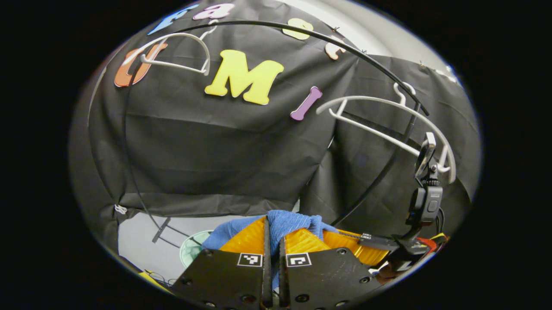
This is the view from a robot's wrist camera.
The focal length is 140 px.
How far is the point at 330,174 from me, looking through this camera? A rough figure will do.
Approximately 107 cm
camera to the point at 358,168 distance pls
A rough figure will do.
Approximately 80 cm
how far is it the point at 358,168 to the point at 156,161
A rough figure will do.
Approximately 124 cm
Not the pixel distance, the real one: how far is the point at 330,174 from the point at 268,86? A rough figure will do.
Approximately 88 cm
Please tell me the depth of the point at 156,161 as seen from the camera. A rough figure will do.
Approximately 55 cm
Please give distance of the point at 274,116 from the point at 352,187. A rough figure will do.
Approximately 74 cm
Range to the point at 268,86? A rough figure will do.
Approximately 61 cm
